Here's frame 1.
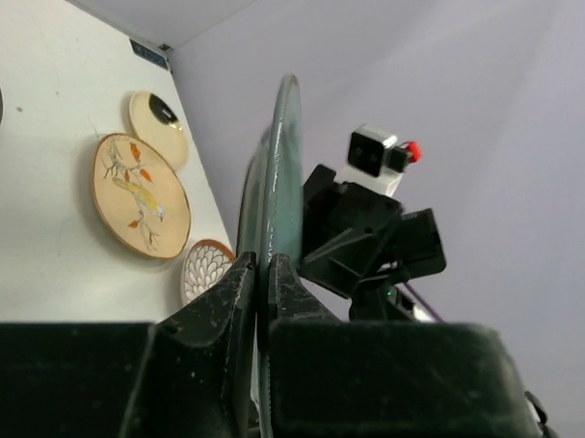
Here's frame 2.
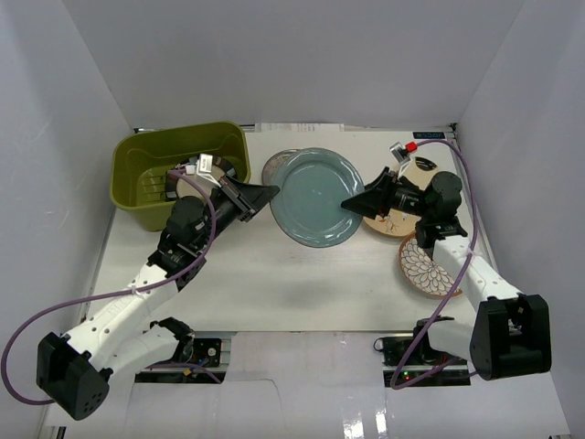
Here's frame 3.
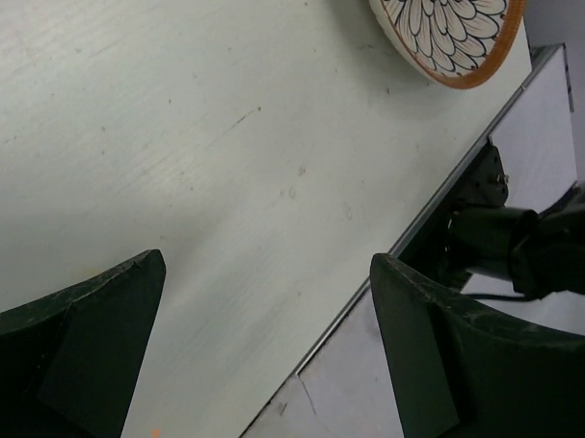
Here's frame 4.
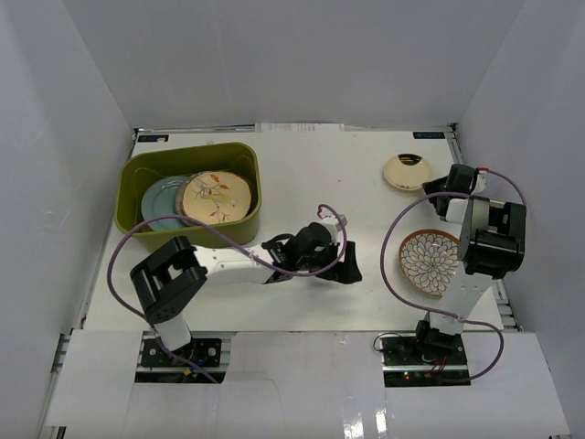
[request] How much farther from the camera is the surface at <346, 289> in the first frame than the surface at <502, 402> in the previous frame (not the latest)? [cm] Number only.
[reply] 26.5
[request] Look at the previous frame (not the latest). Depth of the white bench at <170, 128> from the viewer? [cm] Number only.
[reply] 18.6
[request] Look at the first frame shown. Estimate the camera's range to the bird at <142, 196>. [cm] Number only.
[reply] 56.9
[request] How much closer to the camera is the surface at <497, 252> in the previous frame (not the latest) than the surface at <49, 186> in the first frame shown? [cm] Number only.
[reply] 13.6
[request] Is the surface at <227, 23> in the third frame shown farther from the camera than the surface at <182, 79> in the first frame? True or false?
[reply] false
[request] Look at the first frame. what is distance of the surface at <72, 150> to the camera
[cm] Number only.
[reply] 48.6
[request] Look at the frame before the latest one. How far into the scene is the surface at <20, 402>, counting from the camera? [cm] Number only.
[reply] 6.8
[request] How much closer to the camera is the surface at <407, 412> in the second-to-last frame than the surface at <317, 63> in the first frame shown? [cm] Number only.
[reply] 66.6
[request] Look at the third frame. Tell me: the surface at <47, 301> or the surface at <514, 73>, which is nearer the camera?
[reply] surface at <47, 301>
